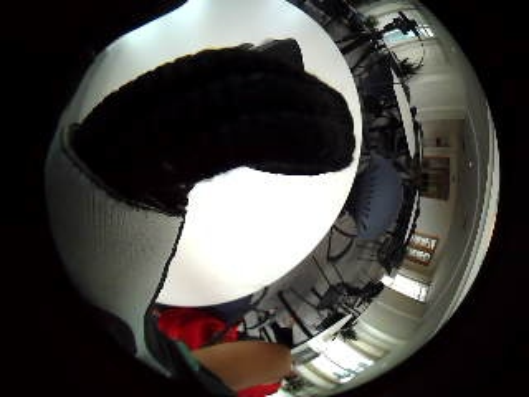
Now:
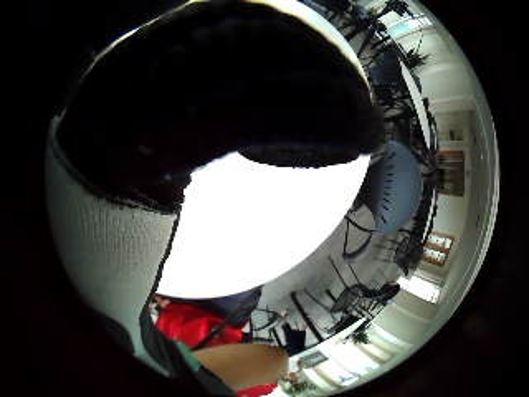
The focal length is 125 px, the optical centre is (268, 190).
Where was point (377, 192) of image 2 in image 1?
[360, 202]
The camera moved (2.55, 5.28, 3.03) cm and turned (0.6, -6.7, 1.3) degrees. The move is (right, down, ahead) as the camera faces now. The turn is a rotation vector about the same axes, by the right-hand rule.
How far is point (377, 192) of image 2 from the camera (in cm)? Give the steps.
In image 1: (360, 202)
Lens distortion: too large to triangulate
Depth: about 50.3 cm
